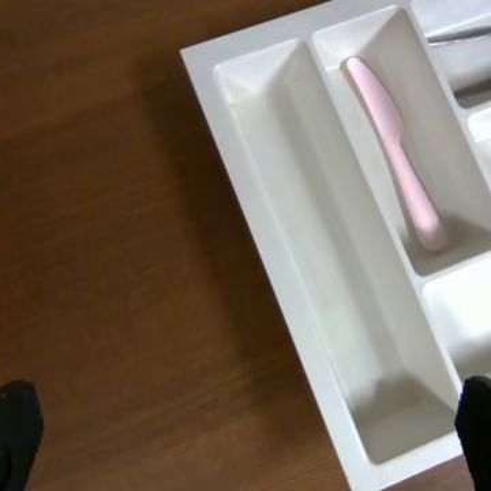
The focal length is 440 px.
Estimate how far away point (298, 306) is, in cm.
30.1
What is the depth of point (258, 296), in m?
0.348
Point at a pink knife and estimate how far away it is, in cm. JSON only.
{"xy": [379, 104], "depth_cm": 37.0}
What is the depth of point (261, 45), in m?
0.326
